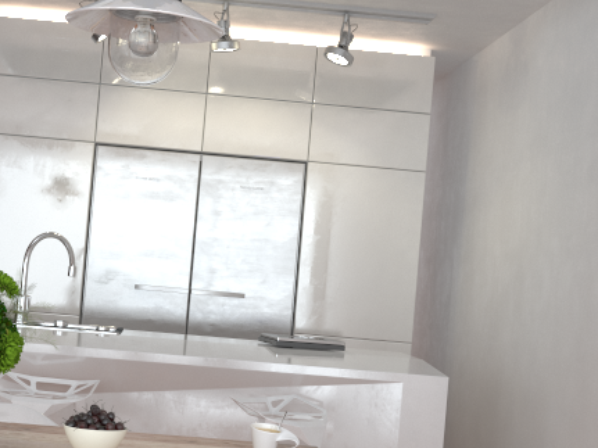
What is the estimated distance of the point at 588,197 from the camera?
15.6 feet

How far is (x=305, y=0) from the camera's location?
584cm

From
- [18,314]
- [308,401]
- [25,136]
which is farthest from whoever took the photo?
[25,136]

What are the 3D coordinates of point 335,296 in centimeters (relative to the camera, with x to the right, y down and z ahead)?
(19, 38, 654)

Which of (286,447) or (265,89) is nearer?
(286,447)

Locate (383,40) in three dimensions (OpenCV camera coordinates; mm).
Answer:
(449, -978, 6643)

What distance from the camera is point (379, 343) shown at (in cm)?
655

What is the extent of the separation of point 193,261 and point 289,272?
511 mm

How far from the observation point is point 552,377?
16.4ft

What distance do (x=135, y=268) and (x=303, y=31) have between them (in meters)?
1.54

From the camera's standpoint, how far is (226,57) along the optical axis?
6528mm

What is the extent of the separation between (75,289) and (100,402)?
74.1 inches

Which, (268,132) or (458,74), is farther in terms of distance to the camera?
(458,74)

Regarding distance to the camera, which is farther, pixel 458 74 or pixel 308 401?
pixel 458 74

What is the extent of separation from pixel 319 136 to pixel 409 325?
3.65 ft

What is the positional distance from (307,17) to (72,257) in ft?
6.00

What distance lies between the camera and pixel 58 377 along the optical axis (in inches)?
179

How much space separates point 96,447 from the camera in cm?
269

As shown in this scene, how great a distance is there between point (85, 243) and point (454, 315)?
2041 mm

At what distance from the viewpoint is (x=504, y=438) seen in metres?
5.60

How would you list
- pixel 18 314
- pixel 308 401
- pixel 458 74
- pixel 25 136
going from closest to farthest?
pixel 18 314, pixel 308 401, pixel 25 136, pixel 458 74

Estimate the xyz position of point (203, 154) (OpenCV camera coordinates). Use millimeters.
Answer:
(-510, -368, 6536)

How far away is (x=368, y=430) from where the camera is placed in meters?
4.61
